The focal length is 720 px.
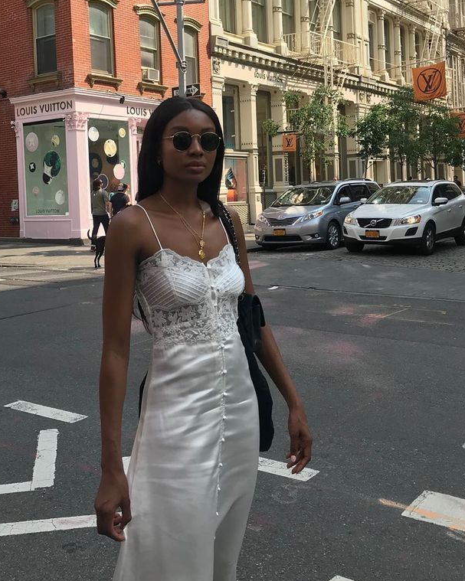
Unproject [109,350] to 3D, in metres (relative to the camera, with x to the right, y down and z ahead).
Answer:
(-0.35, 0.17, 2.09)

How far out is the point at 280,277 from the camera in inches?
540

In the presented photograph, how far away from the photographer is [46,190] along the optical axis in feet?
73.5

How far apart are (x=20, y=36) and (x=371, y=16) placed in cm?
1967

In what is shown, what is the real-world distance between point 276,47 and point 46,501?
2696 centimetres

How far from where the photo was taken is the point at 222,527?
218 centimetres

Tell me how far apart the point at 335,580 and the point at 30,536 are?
1.54 metres

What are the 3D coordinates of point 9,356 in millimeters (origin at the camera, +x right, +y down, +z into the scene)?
(-2343, 692, 7572)

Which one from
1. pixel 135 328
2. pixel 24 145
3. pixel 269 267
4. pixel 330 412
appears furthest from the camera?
pixel 24 145

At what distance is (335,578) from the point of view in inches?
127

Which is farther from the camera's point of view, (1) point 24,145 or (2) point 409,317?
(1) point 24,145

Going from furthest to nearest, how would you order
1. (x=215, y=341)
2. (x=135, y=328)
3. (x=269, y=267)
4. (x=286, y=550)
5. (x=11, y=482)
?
(x=269, y=267)
(x=135, y=328)
(x=11, y=482)
(x=286, y=550)
(x=215, y=341)

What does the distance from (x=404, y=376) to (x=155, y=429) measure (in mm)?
4936

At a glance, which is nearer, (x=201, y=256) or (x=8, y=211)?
(x=201, y=256)

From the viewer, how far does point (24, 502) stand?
405cm

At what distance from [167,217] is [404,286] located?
10.5 m

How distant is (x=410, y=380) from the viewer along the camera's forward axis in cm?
652

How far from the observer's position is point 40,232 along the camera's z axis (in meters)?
22.6

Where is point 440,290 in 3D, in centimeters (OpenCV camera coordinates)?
(337, 0, 1177)

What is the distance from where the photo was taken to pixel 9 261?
17310mm

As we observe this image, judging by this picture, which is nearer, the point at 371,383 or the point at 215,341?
the point at 215,341

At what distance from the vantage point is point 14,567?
3329 millimetres

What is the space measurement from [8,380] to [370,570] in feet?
14.2
